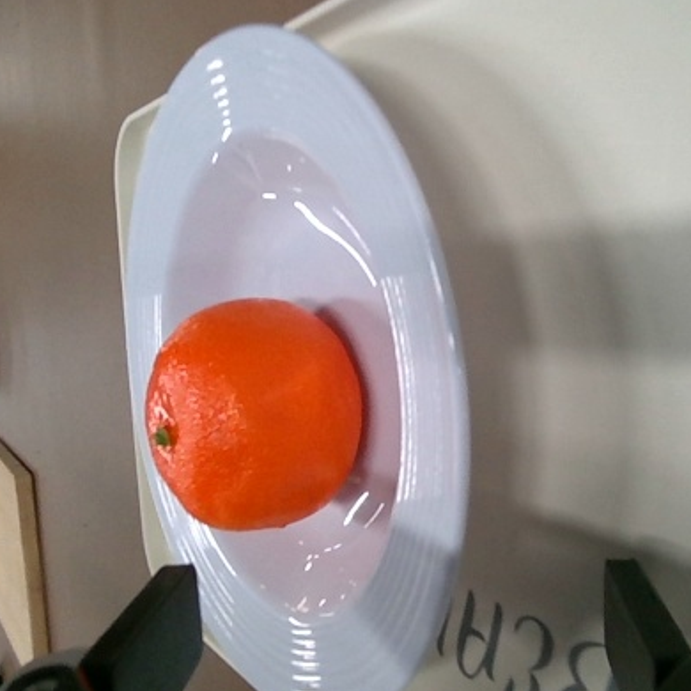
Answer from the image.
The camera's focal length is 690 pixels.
Q: What lateral correction lines the TCP up with the tray at (651, 98)?
A: Right: 0.054 metres.
Q: How far off is the orange at (254, 394) from whoever took this picture?
A: 0.199 metres.
Q: How far is it from the fingertips to the plate at (277, 194)?
A: 0.148 metres.
Q: Is the orange at (254, 394) on the left or right of the gripper as seen in the photo?
A: Left.
Q: Homework: given the wrist camera view, must the robot's hand move up or down to point directly at the orange at (254, 394)?
A: Up.
